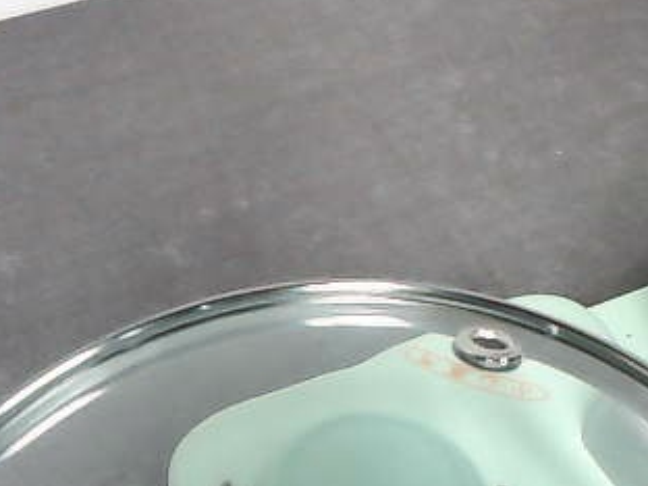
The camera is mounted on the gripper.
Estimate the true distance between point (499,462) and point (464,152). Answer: 0.373 metres
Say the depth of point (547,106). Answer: 0.540 metres
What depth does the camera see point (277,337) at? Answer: 0.182 metres
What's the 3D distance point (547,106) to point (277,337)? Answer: 0.395 metres
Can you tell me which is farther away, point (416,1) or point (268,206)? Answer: point (416,1)
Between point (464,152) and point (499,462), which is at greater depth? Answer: point (464,152)
